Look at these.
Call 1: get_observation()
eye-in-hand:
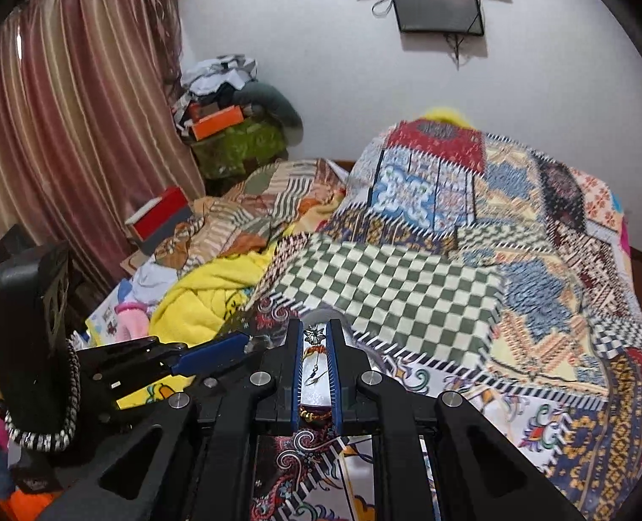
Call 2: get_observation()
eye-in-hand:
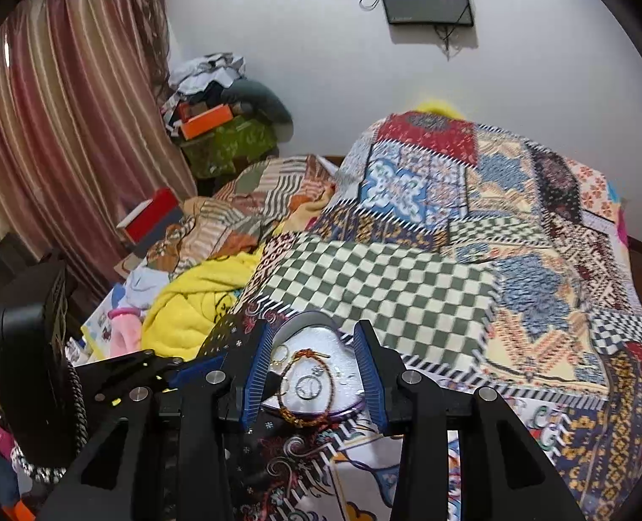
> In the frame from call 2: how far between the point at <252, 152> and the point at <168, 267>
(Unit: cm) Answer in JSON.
{"result_cm": 101.0}
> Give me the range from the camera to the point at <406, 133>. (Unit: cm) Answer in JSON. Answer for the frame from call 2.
{"result_cm": 51.9}
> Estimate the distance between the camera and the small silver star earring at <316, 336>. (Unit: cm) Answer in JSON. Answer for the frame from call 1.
{"result_cm": 24.0}
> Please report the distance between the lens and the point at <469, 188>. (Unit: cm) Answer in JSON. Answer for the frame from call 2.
{"result_cm": 45.1}
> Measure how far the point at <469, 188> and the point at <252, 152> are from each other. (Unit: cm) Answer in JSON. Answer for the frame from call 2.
{"result_cm": 128.5}
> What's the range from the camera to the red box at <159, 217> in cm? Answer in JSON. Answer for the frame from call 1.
{"result_cm": 93.1}
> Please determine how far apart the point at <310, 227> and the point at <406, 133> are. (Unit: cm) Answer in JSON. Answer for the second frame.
{"result_cm": 30.8}
